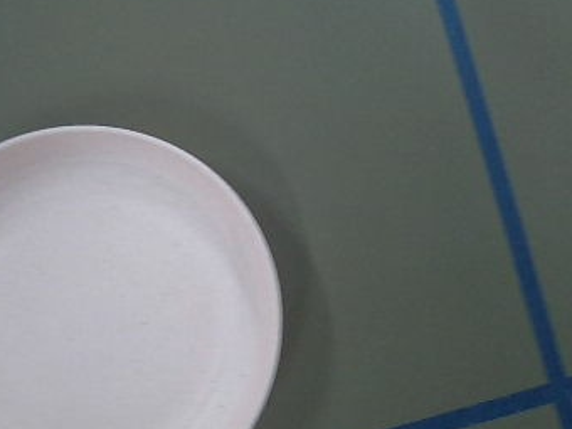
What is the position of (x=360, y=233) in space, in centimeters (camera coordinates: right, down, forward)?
(4.0, 1.0, 42.0)

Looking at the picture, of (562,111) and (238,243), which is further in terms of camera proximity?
(562,111)

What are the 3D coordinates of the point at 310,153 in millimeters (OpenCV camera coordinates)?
(13, -33, 426)

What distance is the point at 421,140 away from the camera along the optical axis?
43.0cm

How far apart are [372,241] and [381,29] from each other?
11.9 cm

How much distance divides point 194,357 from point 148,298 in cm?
3.9

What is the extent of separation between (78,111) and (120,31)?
51 mm

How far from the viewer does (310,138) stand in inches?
16.82

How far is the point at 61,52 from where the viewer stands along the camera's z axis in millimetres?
430

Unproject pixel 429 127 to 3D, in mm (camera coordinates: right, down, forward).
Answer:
(78, -48, 432)

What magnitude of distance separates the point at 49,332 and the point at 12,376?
0.029 meters

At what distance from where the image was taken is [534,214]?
0.427 metres

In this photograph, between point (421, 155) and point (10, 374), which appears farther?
point (421, 155)

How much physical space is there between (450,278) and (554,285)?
0.056m

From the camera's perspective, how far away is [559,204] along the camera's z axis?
0.429m

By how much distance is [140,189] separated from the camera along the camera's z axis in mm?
409

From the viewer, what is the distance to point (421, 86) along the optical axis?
0.435 meters

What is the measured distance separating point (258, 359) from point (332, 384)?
0.042m

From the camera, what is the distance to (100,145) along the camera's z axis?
1.311 ft

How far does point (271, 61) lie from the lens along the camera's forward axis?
0.434 m

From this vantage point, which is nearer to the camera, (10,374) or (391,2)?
(10,374)
